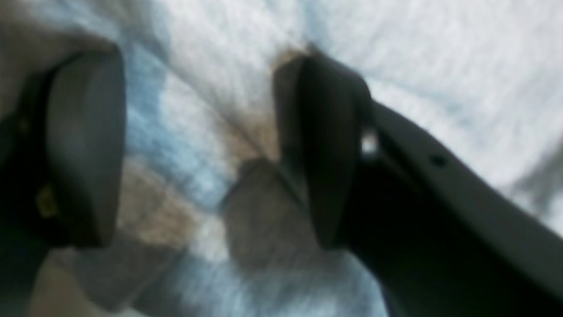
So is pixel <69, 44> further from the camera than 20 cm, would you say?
Nope.
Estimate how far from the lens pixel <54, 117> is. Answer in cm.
Approx. 7 cm.
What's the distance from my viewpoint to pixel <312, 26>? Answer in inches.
Approx. 4 in.
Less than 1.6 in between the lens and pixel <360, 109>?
Nope.
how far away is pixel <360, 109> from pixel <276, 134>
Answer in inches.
Approx. 1 in.
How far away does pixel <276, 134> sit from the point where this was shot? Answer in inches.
Approx. 4 in.
